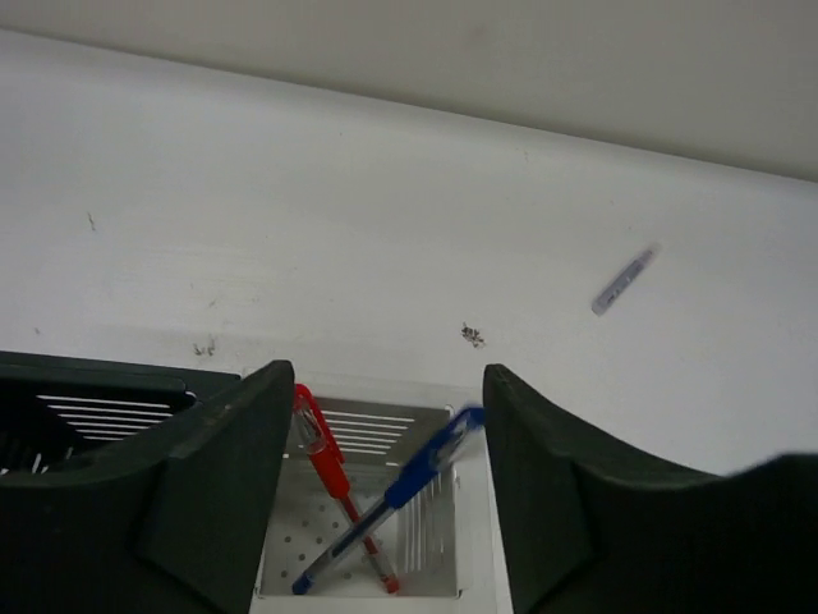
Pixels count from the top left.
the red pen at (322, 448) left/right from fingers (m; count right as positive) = -0.029
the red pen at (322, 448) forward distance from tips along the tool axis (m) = 0.010
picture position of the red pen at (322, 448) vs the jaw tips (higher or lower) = lower
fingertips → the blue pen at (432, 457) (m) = 0.075
